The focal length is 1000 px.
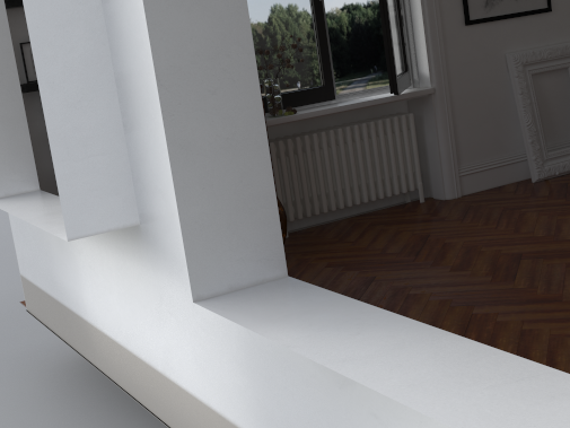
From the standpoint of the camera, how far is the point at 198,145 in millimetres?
2713

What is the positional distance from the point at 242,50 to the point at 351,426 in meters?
1.07

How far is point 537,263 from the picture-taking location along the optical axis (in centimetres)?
581

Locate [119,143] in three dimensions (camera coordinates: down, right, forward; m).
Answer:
(-0.28, -0.65, 3.93)

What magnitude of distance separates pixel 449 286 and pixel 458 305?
1.23 ft

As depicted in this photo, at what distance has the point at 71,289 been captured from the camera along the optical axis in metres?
5.30

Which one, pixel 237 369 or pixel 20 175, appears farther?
pixel 20 175

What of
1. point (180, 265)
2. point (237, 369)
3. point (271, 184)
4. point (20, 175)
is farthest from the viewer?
point (20, 175)

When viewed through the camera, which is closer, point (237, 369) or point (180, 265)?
point (237, 369)

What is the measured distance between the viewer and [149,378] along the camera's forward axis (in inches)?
172

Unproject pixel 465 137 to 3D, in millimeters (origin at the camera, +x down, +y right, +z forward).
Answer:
(-616, 1448, 7995)

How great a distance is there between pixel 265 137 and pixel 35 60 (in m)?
1.34

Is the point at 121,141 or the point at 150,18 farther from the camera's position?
the point at 121,141

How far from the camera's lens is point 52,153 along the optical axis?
3820 mm

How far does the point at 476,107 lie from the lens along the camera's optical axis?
315 inches

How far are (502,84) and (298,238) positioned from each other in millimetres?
2209

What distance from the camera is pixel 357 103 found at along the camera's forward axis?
7458 mm

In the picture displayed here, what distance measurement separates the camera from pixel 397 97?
7.62 meters

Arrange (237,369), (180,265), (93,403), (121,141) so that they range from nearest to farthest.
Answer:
(237,369) → (180,265) → (121,141) → (93,403)

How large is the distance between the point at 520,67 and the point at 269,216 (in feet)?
18.8

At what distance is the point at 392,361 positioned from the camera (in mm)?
2079

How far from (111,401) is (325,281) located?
4.74 ft

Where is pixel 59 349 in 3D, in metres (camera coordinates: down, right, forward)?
(0.93, -1.55, 6.92)
